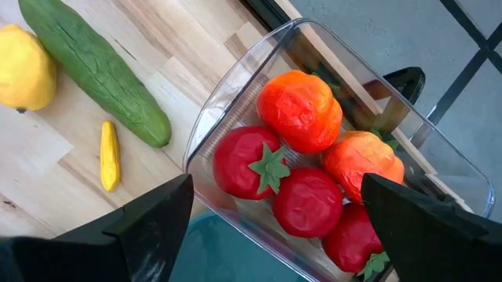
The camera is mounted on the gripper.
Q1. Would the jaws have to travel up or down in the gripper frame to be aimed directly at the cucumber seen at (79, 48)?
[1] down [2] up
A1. [2]

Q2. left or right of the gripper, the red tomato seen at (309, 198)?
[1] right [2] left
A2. [1]

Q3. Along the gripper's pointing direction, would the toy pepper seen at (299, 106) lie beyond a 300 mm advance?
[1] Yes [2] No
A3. [2]

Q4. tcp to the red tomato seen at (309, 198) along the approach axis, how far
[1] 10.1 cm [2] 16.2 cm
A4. [1]

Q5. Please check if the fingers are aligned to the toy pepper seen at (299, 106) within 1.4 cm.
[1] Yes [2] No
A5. [2]

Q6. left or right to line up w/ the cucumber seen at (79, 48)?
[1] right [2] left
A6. [2]

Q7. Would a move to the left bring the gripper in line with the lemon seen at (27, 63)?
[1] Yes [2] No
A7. [1]

